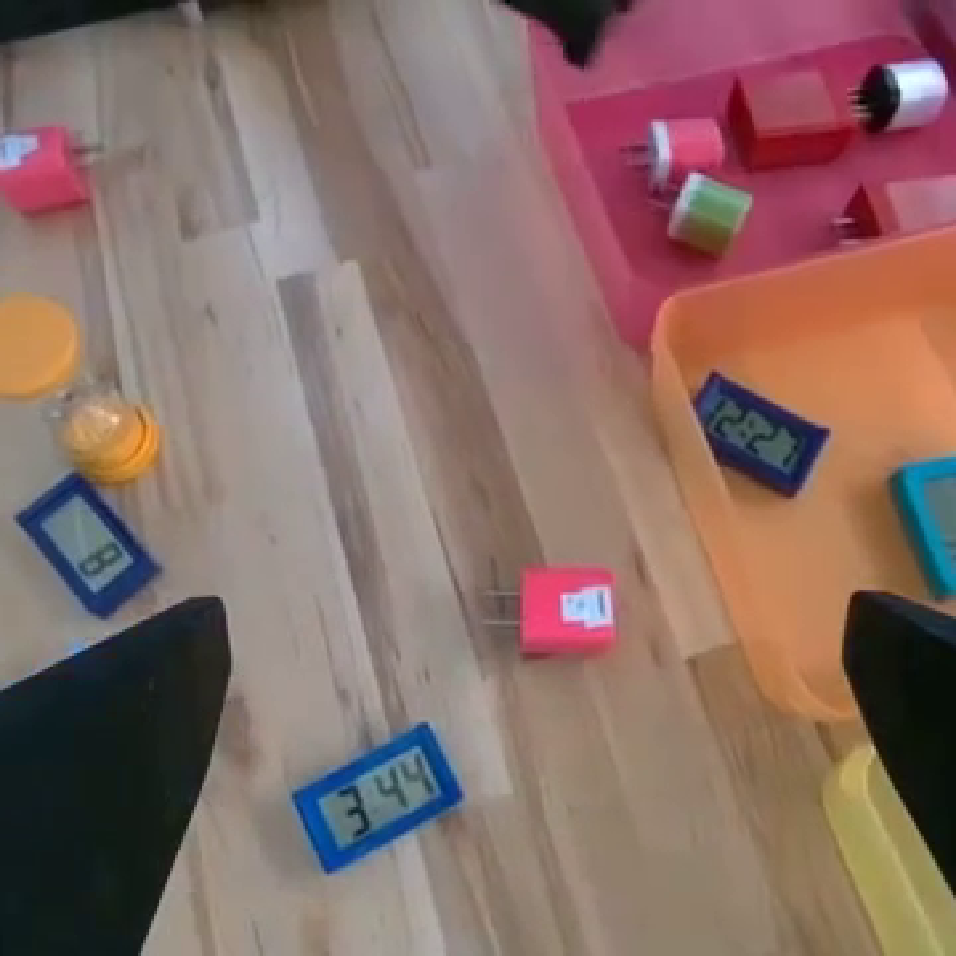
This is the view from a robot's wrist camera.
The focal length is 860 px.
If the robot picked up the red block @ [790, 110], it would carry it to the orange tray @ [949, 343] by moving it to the right in the frame.
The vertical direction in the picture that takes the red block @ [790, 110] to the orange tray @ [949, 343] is down.
